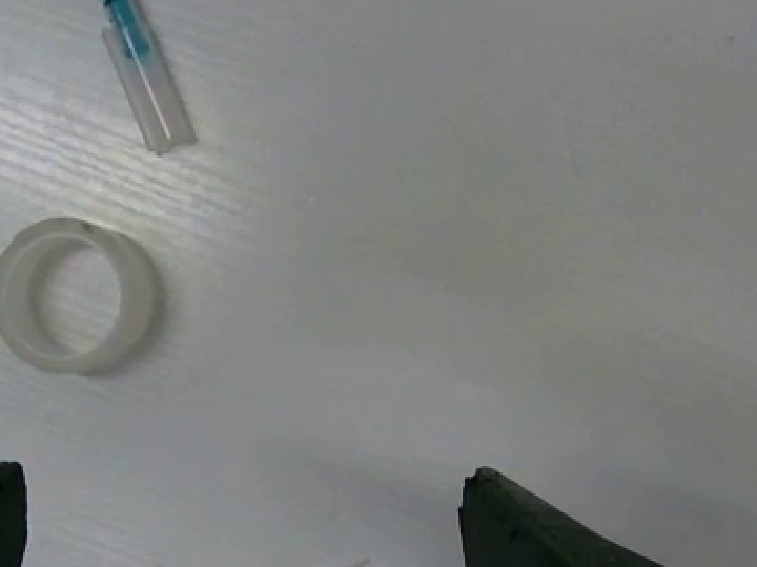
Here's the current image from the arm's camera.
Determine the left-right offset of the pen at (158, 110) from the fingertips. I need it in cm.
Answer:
Left: 3.3cm
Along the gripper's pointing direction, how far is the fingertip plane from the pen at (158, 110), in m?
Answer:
Around 0.163m
